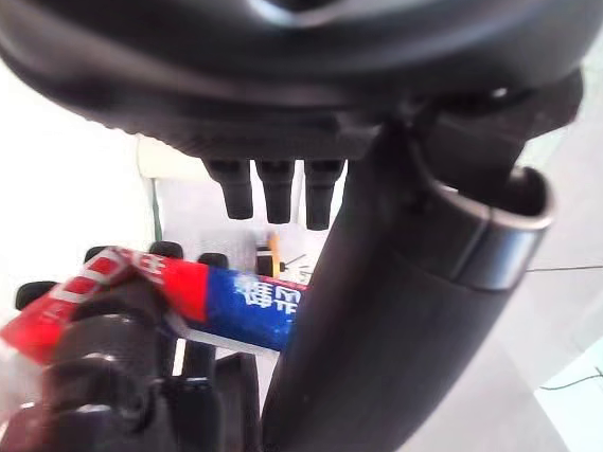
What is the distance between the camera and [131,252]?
13.5cm

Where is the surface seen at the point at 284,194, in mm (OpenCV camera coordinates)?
(-8, -14, 146)

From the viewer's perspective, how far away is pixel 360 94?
50 millimetres

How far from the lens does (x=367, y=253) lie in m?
0.062

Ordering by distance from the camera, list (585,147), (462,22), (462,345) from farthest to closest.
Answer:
(585,147) → (462,345) → (462,22)

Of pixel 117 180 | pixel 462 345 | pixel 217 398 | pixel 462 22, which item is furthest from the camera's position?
pixel 117 180

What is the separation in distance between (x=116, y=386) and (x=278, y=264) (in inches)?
25.39

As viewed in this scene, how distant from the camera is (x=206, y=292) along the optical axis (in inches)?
5.02

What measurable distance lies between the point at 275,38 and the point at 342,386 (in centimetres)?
7.1

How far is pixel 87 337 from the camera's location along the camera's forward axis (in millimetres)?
90

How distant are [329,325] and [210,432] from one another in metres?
0.097

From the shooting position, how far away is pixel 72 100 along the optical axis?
0.058 metres

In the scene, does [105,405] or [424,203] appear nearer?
[424,203]

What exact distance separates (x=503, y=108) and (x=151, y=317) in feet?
0.356

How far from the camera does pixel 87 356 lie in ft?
0.278

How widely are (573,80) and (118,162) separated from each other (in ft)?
1.838

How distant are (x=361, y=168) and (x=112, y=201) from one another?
1.619 ft

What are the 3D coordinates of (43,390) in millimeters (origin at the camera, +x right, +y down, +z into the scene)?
(-65, 41, 82)

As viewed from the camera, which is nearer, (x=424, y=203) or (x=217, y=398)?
(x=424, y=203)

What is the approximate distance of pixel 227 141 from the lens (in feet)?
0.217

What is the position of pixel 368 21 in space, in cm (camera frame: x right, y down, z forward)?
(0.9, -2.7, 4.3)

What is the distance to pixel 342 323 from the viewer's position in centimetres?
6.8

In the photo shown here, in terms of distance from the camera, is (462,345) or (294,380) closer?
(462,345)
